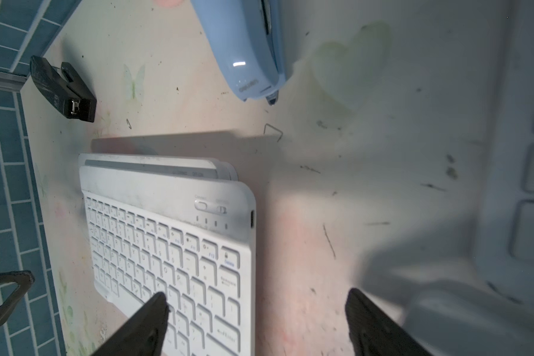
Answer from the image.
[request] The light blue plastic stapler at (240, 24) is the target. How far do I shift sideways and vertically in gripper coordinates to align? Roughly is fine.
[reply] Move the gripper 6 millimeters left and 107 millimeters up.
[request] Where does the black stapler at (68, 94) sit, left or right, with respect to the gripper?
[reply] For the black stapler at (68, 94), it's left.
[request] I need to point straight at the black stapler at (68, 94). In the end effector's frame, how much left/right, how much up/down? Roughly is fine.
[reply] The in-plane displacement from the gripper axis to the black stapler at (68, 94) amounts to 219 millimeters left and 71 millimeters up.
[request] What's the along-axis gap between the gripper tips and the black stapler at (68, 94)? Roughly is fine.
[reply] 191 millimeters ahead.
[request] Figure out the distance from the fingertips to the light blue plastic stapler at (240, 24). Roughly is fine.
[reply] roughly 115 millimeters
